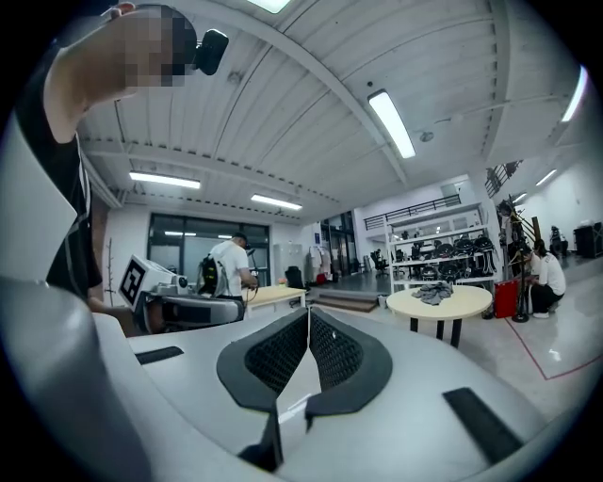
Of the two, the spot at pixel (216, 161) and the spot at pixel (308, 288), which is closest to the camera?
spot at pixel (216, 161)

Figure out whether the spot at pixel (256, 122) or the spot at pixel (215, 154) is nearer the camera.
spot at pixel (256, 122)

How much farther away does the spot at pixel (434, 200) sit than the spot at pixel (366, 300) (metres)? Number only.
2.50

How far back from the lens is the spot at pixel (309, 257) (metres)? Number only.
5.36

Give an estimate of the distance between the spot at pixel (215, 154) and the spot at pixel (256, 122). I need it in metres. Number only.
0.89

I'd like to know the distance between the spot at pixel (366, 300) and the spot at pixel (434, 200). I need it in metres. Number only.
6.59

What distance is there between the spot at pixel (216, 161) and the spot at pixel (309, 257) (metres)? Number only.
4.28

